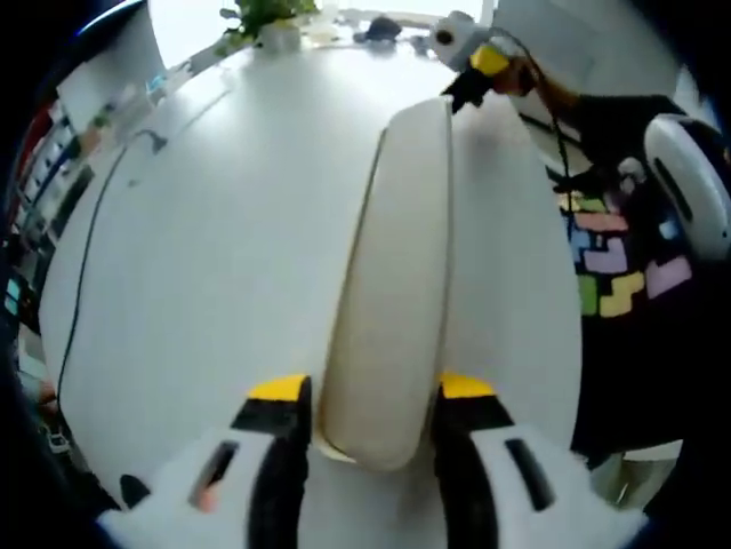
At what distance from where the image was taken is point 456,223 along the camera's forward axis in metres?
0.17

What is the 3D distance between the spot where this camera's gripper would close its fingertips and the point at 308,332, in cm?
3.8

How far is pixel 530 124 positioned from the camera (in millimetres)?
1493

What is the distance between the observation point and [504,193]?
0.18 m

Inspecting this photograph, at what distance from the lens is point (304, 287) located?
0.472ft

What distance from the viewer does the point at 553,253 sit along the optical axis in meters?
0.15

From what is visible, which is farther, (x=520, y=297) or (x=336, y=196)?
(x=336, y=196)

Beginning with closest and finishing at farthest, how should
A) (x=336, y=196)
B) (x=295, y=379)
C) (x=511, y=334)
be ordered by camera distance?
(x=295, y=379) < (x=511, y=334) < (x=336, y=196)

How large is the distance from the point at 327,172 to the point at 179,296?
0.521 feet

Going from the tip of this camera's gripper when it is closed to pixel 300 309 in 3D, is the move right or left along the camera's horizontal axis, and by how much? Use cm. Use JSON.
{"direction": "left", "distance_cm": 4.0}

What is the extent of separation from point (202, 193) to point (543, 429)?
345 mm

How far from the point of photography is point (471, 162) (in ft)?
0.65

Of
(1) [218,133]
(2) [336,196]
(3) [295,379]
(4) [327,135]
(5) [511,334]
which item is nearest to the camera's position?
(3) [295,379]

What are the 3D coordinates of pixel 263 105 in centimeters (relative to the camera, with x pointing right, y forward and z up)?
(-16.5, 26.9, 25.1)

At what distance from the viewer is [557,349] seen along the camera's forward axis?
4.81 inches

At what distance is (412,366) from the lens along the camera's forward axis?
8.4 cm

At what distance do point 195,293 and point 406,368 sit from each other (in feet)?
0.51

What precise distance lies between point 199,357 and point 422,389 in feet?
0.46

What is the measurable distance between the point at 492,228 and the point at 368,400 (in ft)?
0.48

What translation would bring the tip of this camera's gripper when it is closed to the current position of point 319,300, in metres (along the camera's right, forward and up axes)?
(-0.029, 0.016, 0.034)

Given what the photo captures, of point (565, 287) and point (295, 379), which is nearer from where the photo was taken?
point (295, 379)

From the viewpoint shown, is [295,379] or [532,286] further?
[532,286]

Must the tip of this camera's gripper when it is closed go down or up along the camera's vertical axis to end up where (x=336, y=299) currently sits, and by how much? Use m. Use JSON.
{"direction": "up", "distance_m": 0.035}

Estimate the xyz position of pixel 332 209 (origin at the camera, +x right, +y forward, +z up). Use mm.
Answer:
(-29, 170, 46)

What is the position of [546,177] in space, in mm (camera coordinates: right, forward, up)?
(190, 196, 103)

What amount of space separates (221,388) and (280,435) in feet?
0.28

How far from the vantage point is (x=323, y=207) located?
171 millimetres
